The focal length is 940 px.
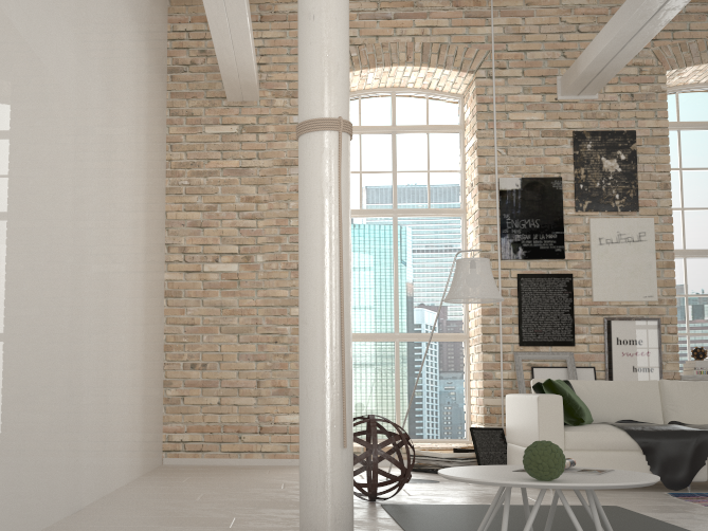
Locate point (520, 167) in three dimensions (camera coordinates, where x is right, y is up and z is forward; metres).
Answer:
(1.55, 0.92, 9.22)

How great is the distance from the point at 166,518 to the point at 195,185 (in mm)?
4588

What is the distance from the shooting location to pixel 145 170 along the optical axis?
7.80 metres

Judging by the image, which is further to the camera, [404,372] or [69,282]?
[404,372]

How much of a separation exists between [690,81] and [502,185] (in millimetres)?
2409

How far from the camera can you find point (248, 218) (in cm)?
902

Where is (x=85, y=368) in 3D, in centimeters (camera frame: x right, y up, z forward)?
(-161, -62, 550)

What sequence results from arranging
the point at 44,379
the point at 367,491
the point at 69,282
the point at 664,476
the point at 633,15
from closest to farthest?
the point at 44,379 < the point at 69,282 < the point at 367,491 < the point at 664,476 < the point at 633,15

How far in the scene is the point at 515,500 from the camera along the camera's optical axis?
6.14m

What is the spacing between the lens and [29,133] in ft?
14.3

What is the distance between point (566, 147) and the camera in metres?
9.28

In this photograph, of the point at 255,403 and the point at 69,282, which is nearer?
the point at 69,282

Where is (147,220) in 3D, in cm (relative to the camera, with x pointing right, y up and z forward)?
(-175, 38, 789)

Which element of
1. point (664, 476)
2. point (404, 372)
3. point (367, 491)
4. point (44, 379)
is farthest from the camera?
point (404, 372)

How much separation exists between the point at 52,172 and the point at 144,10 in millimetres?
3449

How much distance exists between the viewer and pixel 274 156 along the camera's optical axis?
9.10m

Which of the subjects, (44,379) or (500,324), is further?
(500,324)

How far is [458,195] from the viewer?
9.87 metres

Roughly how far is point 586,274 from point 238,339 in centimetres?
331

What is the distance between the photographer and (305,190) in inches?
167

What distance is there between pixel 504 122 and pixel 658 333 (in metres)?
2.43

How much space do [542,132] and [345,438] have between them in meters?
5.86

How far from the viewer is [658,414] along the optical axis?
7634 millimetres
